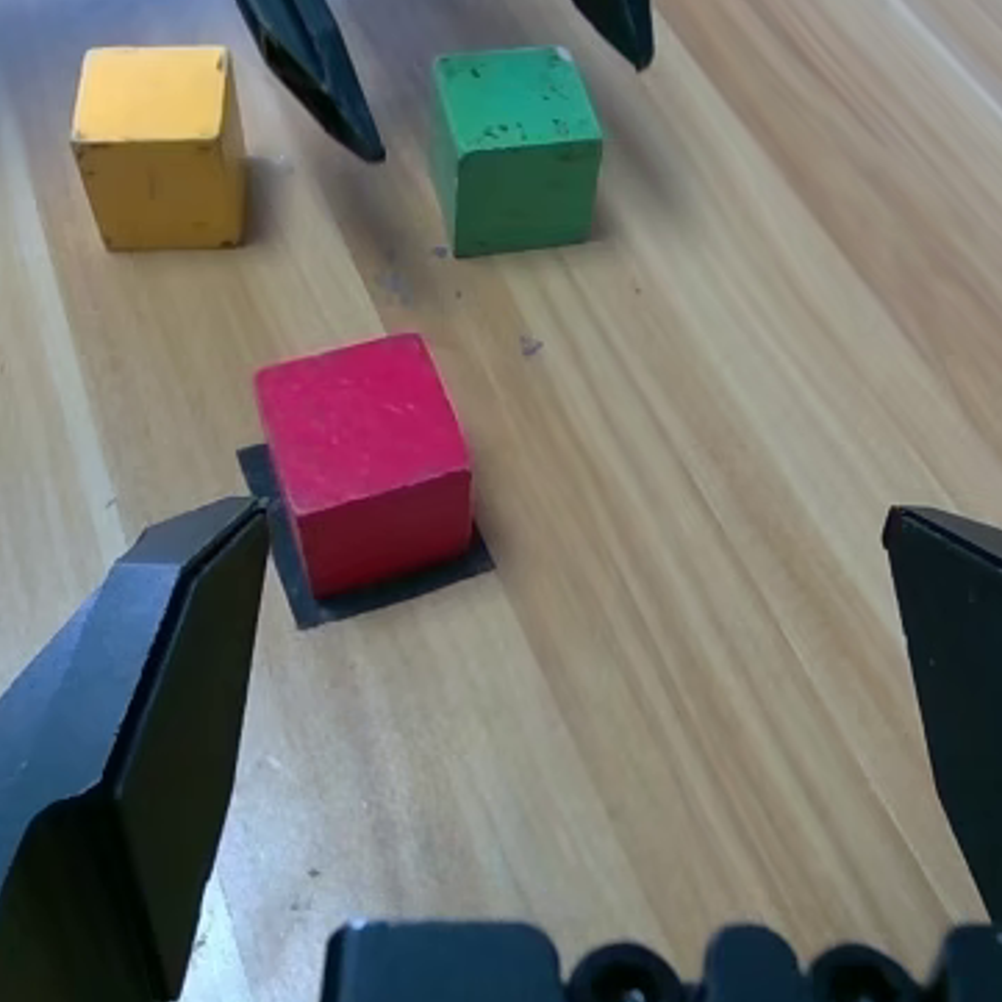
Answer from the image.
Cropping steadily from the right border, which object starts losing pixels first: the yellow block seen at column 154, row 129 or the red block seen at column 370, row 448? the red block
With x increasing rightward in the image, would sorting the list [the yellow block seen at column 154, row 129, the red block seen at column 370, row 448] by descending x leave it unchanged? no
